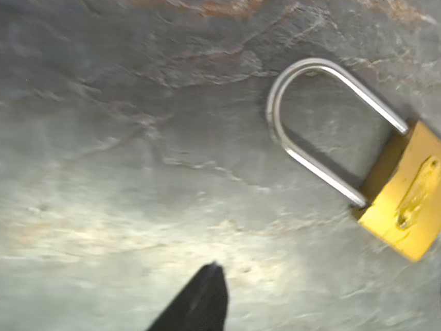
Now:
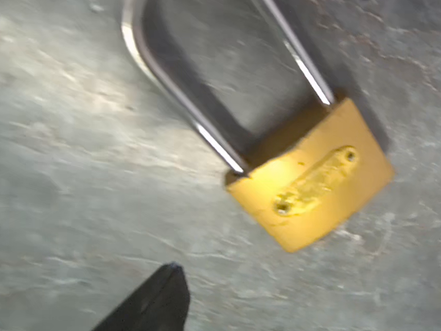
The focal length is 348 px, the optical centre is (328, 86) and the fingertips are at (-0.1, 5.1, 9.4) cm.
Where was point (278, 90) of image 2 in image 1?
[367, 137]
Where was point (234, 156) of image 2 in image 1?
[356, 194]
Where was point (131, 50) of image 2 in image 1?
[276, 143]
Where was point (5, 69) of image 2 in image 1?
[199, 188]
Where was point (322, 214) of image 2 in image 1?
[429, 220]
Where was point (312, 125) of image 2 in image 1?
[402, 150]
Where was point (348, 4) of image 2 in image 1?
[392, 60]
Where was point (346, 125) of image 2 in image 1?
[423, 141]
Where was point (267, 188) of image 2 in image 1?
[387, 210]
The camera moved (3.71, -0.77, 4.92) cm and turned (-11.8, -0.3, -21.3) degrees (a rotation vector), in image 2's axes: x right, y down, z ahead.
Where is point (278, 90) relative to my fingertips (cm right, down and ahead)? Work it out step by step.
Same point in image 1: (367, 137)
Lens distortion: small
Without the rotation = (367, 137) rotated by (11.8, 0.3, 21.3) degrees = (360, 77)
Disparity in x = 360 - 278 = 82 px
Pixels from centre = 360 - 328 = 32 px
Depth = (focal length * move right - pixels from centre * move ahead) / disparity = (348 * 3.71 - 32 * 4.92) / 82 = (1291.08 - 157.44) / 82 = 1133.64 / 82 = 13.8 cm
Right of the camera = (x - centre x) * depth / focal length = (278 - 328) * 13.8 / 348 = -2.0 cm
Down from the camera = (y - centre y) * depth / focal length = (90 - 86) * 13.8 / 348 = 0.2 cm
Offset = (right, down, depth) - fingertips = (-2.0, 0.2, 13.8) - (-0.1, 5.1, 9.4) = (-1.9, -4.9, 4.4) cm
If I closed now, would that point be between the fingertips? no
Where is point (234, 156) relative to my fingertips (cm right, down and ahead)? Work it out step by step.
Same point in image 1: (356, 194)
Lens distortion: small
Without the rotation = (356, 194) rotated by (11.8, 0.3, 21.3) degrees = (330, 124)
Disparity in x = 330 - 234 = 96 px
Pixels from centre = 330 - 328 = 2 px
Depth = (focal length * move right - pixels from centre * move ahead) / disparity = (348 * 3.71 - 2 * 4.92) / 96 = (1291.08 - 9.84) / 96 = 1281.24 / 96 = 13.3 cm
Right of the camera ≈ -3.6 cm
Down from the camera ≈ 2.5 cm
Offset = (right, down, depth) - fingertips = (-3.6, 2.5, 13.3) - (-0.1, 5.1, 9.4) = (-3.5, -2.6, 3.9) cm
If I closed now, would that point be between the fingertips? no
